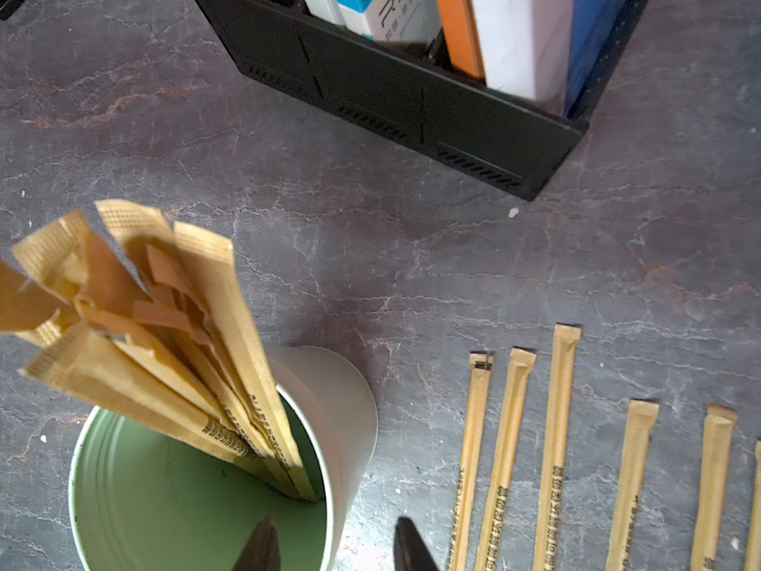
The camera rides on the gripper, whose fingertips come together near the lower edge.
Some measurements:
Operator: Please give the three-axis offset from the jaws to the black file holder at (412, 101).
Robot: 0.042 metres to the right, 0.095 metres up and 0.203 metres forward in the hand's frame.
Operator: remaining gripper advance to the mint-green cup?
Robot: 0.069 metres.
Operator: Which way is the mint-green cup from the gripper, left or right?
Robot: Left, I think.
